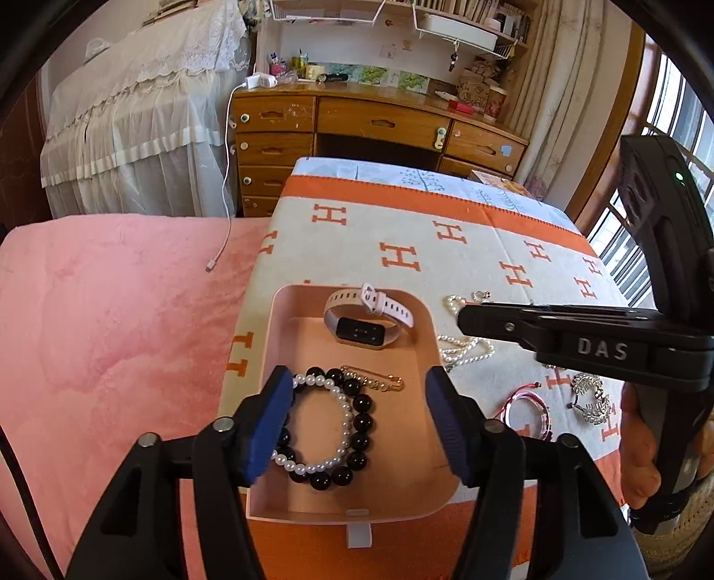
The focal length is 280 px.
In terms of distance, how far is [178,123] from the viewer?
0.734m

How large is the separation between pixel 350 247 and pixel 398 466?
0.806ft

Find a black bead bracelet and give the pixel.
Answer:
[359, 428]

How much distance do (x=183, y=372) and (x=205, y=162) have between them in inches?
37.82

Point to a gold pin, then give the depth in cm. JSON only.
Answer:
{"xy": [379, 379], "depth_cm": 22.7}

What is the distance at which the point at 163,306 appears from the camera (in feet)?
1.277

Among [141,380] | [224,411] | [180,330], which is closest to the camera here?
[224,411]

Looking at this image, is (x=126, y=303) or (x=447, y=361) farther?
(x=126, y=303)

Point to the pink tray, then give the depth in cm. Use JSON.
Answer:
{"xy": [269, 357], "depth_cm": 19.3}

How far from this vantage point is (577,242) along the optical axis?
0.452 m

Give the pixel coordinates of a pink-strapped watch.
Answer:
(366, 319)

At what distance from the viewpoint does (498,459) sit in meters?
0.061

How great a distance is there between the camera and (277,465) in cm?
16.8

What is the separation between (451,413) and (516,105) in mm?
1386

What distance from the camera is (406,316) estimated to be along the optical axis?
0.711 feet

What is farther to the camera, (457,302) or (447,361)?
(457,302)

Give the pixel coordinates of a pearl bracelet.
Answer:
(328,446)

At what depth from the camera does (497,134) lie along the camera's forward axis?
81.7cm

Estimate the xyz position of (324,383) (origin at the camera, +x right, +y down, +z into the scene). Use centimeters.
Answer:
(-2.3, 6.1, 20.3)

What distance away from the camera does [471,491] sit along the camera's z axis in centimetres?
17.1

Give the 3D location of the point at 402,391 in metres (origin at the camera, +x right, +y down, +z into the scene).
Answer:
(0.040, 0.076, 0.223)

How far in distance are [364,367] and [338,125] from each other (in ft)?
3.185
